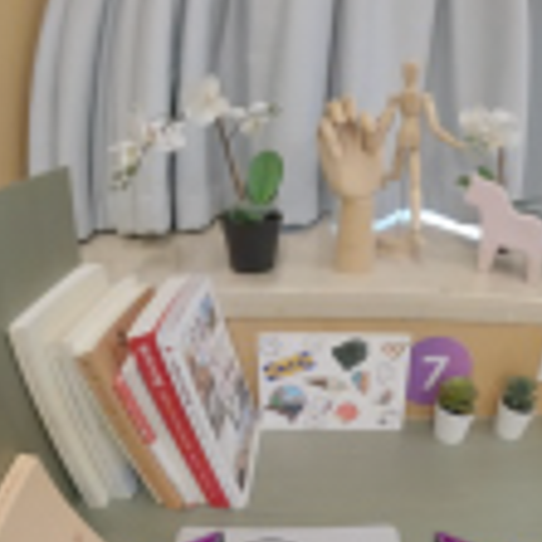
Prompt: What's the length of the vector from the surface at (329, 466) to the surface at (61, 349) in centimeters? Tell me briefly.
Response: Estimated: 37.1cm.

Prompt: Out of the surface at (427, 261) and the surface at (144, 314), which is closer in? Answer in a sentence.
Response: The surface at (144, 314) is closest.

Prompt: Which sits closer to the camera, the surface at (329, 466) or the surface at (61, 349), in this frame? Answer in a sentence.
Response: The closer one is the surface at (61, 349).

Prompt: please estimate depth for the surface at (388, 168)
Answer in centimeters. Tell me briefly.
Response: Somewhere near 69.7cm.

